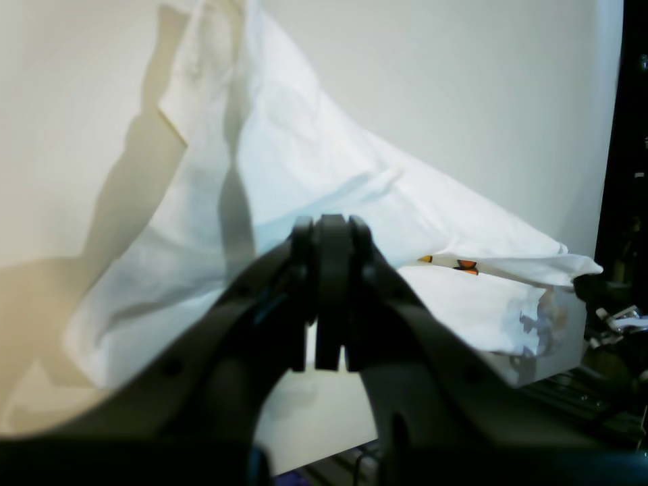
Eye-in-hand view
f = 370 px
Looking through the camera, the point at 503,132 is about 42.4 centimeters away.
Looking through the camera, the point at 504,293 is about 46.1 centimeters away.
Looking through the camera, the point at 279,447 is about 28.8 centimeters away.
